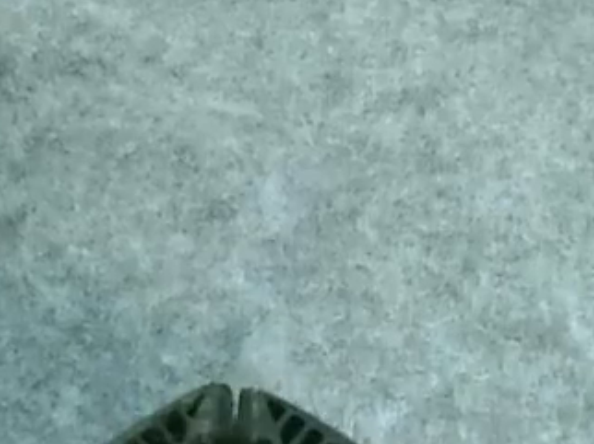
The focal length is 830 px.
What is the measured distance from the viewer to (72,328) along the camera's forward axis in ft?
0.578

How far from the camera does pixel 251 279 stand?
7.12 inches

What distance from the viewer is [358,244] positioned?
184mm

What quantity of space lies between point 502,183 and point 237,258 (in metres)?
0.063

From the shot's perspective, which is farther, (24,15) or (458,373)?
(24,15)

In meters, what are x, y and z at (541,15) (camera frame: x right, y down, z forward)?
(0.061, -0.051, 0.209)

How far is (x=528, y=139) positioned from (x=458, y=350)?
0.055m

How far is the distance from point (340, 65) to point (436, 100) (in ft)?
0.081

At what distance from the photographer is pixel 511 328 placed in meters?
0.178

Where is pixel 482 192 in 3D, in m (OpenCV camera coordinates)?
(0.042, -0.007, 0.190)

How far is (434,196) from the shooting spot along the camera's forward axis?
18.9cm

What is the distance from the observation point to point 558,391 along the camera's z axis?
0.173 m

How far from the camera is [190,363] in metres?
0.174

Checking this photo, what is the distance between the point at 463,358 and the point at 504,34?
0.083 metres

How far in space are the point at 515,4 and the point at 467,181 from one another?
51 mm

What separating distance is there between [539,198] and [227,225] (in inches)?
2.79

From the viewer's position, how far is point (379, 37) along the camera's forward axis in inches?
8.10

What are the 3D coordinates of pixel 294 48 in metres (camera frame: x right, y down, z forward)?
(-0.001, -0.042, 0.204)

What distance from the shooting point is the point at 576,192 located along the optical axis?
0.624 feet

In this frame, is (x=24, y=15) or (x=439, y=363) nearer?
(x=439, y=363)
